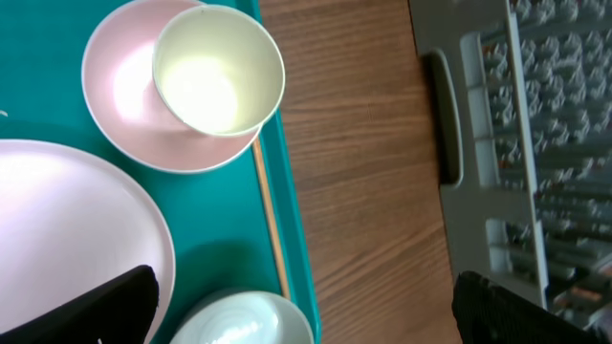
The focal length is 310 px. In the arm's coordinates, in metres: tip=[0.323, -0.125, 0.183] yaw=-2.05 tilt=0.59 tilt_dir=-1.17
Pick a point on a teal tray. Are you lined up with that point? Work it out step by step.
Teal tray: at (208, 202)
Going straight down, the gripper lands at: (219, 208)
Offset right in the image ~ -0.009 m
Offset up in the image ~ 0.007 m
Image right, in the arm's axes = (cos(yaw), sin(yaw)) = (cos(-2.05), sin(-2.05)) = (-0.461, -0.887)
Image up, in the arm's axes = (-sin(yaw), cos(yaw)) = (0.887, -0.461)
Move = offset right * image right + offset up * image up = -0.009 * (-0.461, -0.887) + 0.007 * (0.887, -0.461) = (0.010, 0.005) m
New position = tip + move = (0.323, -0.125) + (0.010, 0.005) = (0.333, -0.120) m
Distance to move = sqrt(0.010**2 + 0.005**2) = 0.011 m
Lined up (within 0.02 m)? 0.011 < 0.02, so yes
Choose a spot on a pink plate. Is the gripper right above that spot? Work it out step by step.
Pink plate: at (139, 124)
Going straight down, the gripper lands at: (219, 208)
Offset right in the image ~ -0.061 m
Offset up in the image ~ 0.067 m
Image right, in the arm's axes = (cos(yaw), sin(yaw)) = (cos(-2.05), sin(-2.05)) = (-0.461, -0.887)
Image up, in the arm's axes = (-sin(yaw), cos(yaw)) = (0.887, -0.461)
Move = offset right * image right + offset up * image up = -0.061 * (-0.461, -0.887) + 0.067 * (0.887, -0.461) = (0.088, 0.023) m
New position = tip + move = (0.323, -0.125) + (0.088, 0.023) = (0.411, -0.102) m
Distance to move = sqrt(0.088**2 + 0.023**2) = 0.091 m
Lined up (within 0.02 m)? 0.091 >= 0.02, so no
